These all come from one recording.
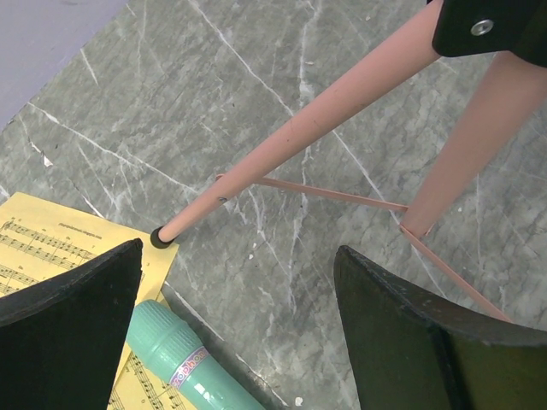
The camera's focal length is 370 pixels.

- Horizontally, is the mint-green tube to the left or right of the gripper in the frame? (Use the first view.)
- Left.
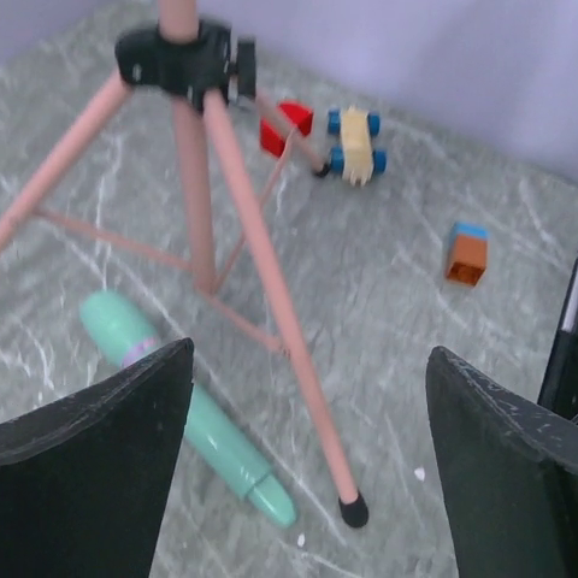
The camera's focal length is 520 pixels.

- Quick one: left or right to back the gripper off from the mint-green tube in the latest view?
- Right.
